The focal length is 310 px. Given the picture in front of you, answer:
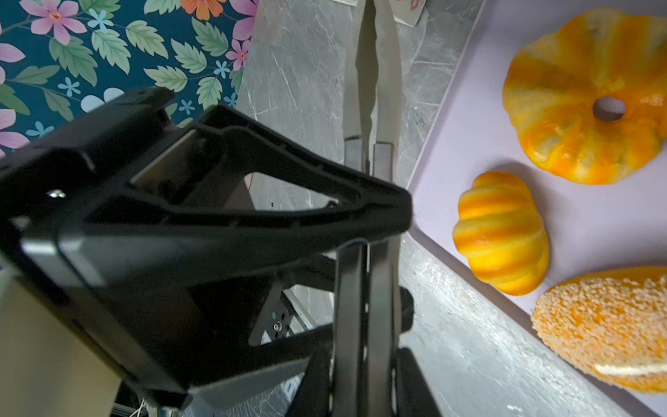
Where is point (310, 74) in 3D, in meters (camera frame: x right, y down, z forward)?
(-0.032, -0.187, 0.457)

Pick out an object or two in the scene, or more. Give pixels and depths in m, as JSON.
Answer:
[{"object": "lilac tray", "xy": [618, 225], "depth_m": 0.204}, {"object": "fake bread", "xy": [599, 95], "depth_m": 0.190}]

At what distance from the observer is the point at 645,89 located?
17.5 cm

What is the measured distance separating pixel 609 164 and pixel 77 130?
0.268 meters

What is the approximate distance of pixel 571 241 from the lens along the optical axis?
226 mm

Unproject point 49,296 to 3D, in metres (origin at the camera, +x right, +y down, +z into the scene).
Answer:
(-0.076, 0.022, 0.093)

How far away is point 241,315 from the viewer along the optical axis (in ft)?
0.435

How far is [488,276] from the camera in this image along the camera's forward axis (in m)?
0.239

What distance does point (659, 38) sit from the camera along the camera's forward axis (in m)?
0.162

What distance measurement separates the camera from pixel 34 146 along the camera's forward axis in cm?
8.8

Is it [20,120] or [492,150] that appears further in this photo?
[20,120]

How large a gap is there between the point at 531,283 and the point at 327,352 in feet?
0.684

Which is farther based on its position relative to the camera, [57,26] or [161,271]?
[57,26]

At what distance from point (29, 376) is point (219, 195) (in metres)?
0.061

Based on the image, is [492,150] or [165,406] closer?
[165,406]

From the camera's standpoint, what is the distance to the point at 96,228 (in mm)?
76

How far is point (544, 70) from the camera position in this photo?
192 mm

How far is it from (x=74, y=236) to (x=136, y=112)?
41 millimetres
